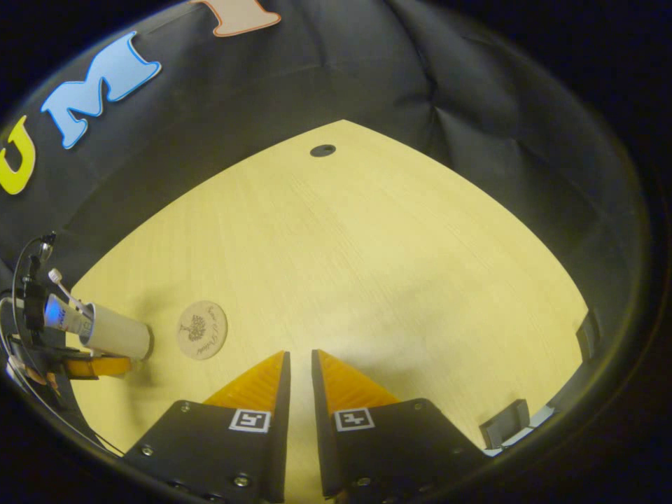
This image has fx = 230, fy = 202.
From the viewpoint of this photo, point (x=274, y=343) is 9.5in away.
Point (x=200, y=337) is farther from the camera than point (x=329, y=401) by 6.9in.
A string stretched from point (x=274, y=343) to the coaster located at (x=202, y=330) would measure 4.6in.
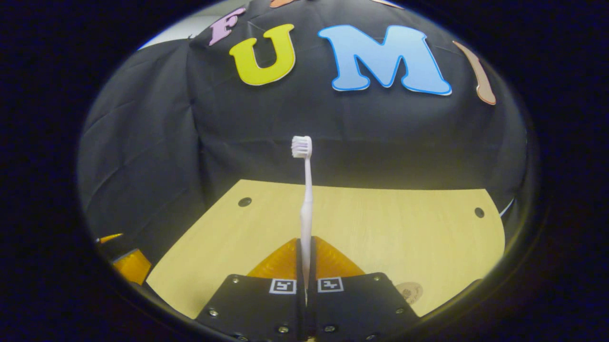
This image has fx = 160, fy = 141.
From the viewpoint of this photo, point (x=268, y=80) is 18.2in away.
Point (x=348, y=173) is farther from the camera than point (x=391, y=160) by 4.6in.
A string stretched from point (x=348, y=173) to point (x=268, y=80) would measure 20.9in.
